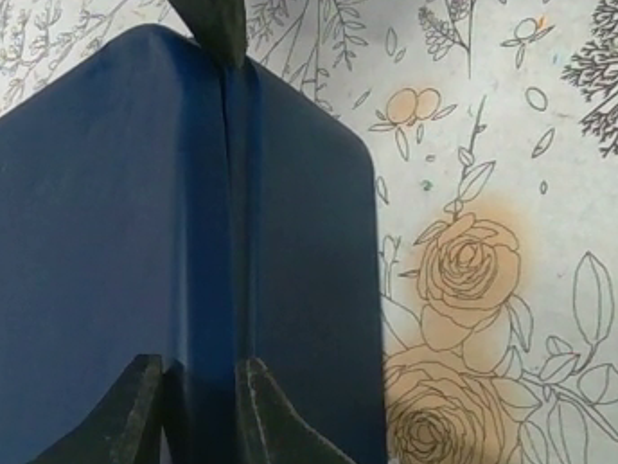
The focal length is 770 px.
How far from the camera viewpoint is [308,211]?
0.184 metres

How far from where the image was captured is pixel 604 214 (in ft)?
0.589

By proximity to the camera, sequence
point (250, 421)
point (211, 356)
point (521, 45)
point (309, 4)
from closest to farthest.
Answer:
1. point (250, 421)
2. point (211, 356)
3. point (521, 45)
4. point (309, 4)

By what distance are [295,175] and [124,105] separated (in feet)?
0.140

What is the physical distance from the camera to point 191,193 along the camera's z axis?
157 millimetres

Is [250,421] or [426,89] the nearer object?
[250,421]

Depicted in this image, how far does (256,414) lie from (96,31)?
0.835ft

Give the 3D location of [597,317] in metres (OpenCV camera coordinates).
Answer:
(0.061, 0.019, 0.173)

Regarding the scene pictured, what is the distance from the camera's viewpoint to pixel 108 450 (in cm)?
9.2

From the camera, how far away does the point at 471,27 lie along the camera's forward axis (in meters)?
0.214

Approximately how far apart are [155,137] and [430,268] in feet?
0.256

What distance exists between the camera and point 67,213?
18.1cm

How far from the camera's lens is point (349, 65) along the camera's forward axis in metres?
0.235

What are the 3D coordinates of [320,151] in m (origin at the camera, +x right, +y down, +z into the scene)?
(0.002, -0.020, 0.197)

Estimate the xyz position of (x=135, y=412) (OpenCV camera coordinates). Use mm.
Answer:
(-25, 26, 107)

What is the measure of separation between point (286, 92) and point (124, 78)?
39mm

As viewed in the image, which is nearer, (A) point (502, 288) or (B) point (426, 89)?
(A) point (502, 288)

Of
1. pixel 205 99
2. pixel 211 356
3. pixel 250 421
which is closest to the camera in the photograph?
pixel 250 421

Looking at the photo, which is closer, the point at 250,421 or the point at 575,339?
the point at 250,421

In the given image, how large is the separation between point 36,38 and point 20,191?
0.178m

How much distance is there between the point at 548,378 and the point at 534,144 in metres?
0.056

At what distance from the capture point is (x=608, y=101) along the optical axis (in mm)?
187

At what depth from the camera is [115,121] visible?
0.584 feet
